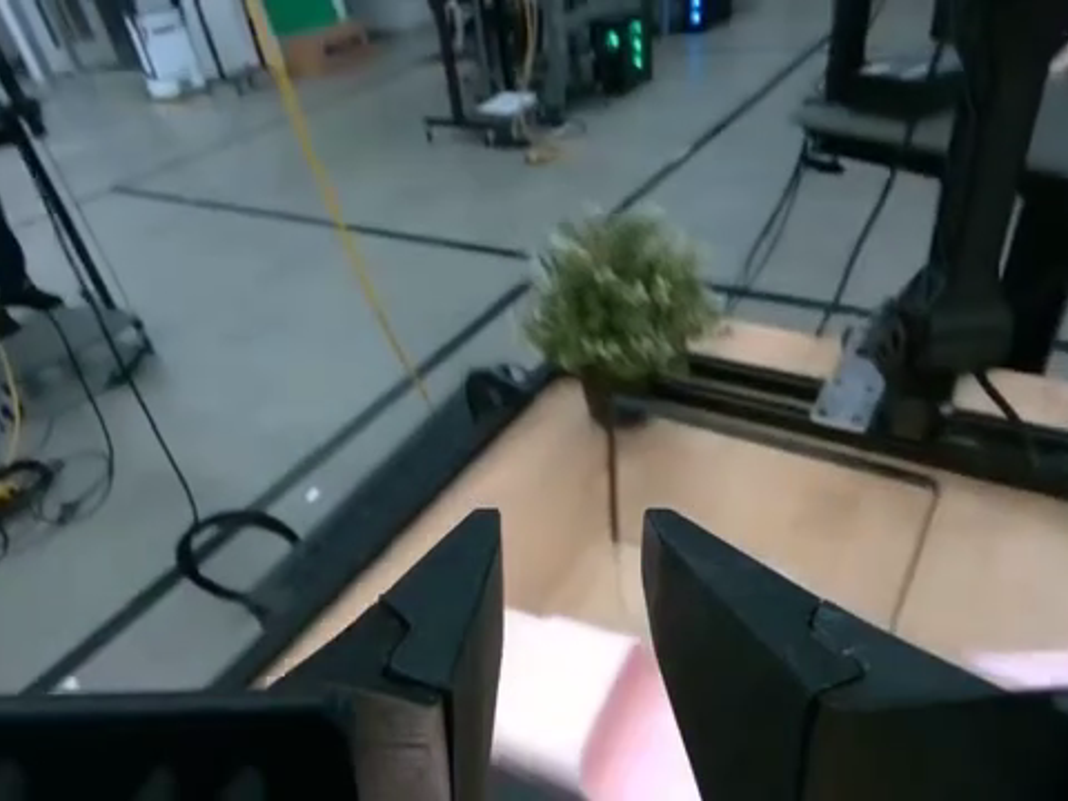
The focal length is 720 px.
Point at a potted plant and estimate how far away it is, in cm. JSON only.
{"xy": [621, 290], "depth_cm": 61.5}
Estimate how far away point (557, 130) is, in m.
4.51
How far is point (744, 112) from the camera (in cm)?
435.9
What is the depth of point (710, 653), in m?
0.08
